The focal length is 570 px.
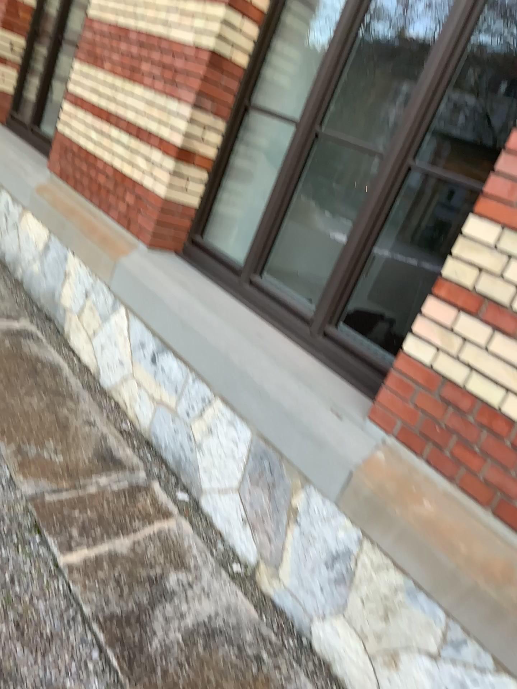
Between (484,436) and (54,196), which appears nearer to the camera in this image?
(484,436)

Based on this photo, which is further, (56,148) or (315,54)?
(56,148)

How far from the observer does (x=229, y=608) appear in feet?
7.02

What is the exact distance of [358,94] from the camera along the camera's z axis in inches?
181

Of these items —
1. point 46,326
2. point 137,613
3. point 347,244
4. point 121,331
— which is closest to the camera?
point 137,613

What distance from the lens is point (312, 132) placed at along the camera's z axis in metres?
2.71

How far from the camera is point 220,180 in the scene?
3.36m

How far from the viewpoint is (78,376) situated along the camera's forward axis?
10.8ft

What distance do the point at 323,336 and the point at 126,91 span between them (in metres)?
2.03

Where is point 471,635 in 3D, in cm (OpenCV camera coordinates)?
(63, 87, 168)

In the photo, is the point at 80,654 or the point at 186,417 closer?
the point at 80,654

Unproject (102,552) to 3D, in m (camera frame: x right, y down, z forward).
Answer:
(-0.59, 0.81, 2.16)

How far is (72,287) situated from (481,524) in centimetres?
280

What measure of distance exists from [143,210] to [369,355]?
161cm

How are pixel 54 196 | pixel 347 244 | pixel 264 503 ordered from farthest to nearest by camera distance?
pixel 54 196
pixel 347 244
pixel 264 503

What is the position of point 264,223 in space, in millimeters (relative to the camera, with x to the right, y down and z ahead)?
(31, -568, 2861)

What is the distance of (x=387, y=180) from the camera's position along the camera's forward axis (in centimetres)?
237

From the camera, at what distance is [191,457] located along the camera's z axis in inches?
106

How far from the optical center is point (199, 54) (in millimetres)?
2984

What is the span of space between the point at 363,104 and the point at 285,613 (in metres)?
3.89

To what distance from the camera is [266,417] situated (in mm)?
2338

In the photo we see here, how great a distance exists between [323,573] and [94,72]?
3400 mm

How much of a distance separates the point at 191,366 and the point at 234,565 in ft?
2.95
